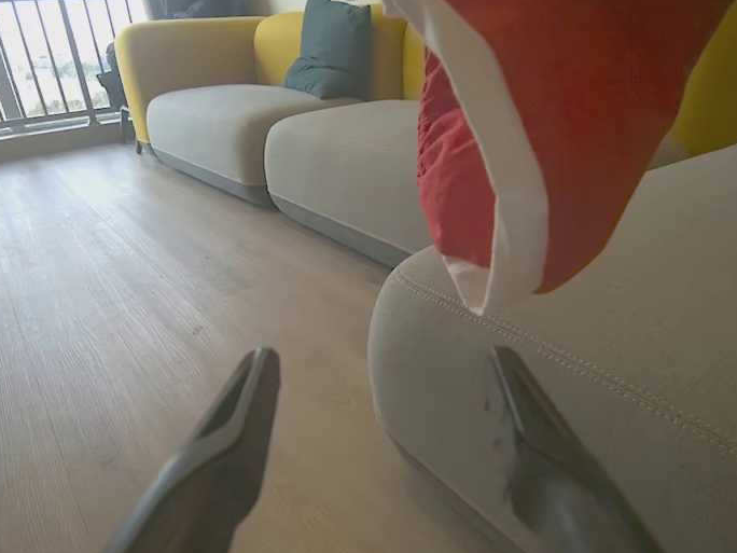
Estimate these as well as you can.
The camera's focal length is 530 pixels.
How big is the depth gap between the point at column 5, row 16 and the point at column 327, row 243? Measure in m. 1.36
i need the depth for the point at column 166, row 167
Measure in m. 2.56
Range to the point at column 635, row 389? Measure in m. 0.41
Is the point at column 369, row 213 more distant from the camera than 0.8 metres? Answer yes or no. yes
